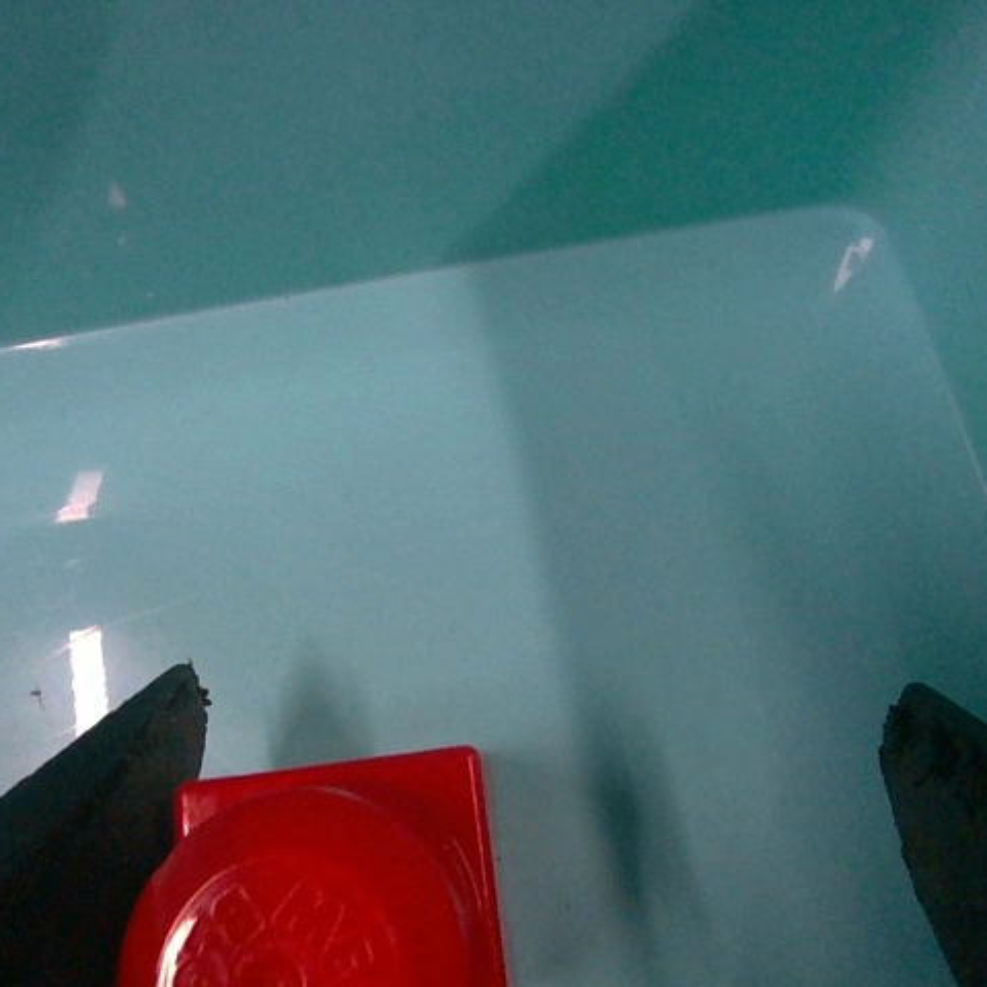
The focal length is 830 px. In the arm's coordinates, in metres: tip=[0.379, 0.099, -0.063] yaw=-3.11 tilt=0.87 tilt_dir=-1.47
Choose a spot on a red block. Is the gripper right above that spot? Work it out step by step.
Red block: pixel (323, 874)
Spot straight below the gripper: (537, 717)
Offset right in the picture ≈ -0.017 m
Offset up in the picture ≈ -0.017 m
Picture right, in the arm's axes = (cos(yaw), sin(yaw)) = (cos(-3.11), sin(-3.11)) = (-1.000, -0.032)
Picture up, in the arm's axes = (-sin(yaw), cos(yaw)) = (0.032, -1.000)
Move = offset right × picture right + offset up × picture up = -0.017 × (-1.000, -0.032) + (-0.017) × (0.032, -1.000) = (0.016, 0.018) m
New position = tip + move = (0.379, 0.099) + (0.016, 0.018) = (0.395, 0.117) m
Length of the move = √(0.016² + 0.018²) = 0.024 m
Lined up (within 0.02 m)? 0.024 ≥ 0.02, so no
